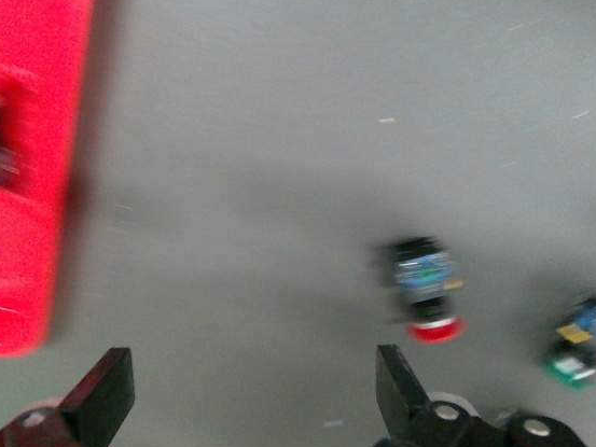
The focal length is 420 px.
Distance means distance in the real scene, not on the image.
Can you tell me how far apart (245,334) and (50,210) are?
0.184m

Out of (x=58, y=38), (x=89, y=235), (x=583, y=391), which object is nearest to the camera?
(x=58, y=38)

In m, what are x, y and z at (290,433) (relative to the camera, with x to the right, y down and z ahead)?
(-0.008, 0.205, 0.408)

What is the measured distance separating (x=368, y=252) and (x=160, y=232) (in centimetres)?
16.7

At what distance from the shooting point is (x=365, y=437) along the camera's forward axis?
1.362ft

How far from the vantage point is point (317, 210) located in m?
0.327

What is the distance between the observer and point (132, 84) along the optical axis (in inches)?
11.18

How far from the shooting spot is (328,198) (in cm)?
32.4

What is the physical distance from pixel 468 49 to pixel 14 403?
0.487 meters

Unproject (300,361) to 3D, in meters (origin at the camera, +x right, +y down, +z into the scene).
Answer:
(0.002, 0.124, 0.378)

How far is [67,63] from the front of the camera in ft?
0.831

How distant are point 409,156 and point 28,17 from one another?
279 millimetres

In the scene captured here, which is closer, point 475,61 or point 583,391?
point 475,61

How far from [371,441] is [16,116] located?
419 millimetres

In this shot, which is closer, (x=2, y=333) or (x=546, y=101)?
(x=546, y=101)

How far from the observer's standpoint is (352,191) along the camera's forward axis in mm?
323

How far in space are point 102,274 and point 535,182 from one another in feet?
1.152

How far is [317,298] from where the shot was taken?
0.356m

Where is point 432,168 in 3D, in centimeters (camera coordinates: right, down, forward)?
(10.2, -4.2, 31.9)

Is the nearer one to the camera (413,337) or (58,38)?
(58,38)

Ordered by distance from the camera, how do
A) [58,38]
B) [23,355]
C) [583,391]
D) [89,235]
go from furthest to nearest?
[583,391] > [23,355] > [89,235] > [58,38]

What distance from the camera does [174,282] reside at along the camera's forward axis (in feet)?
1.126

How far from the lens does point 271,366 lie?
379mm
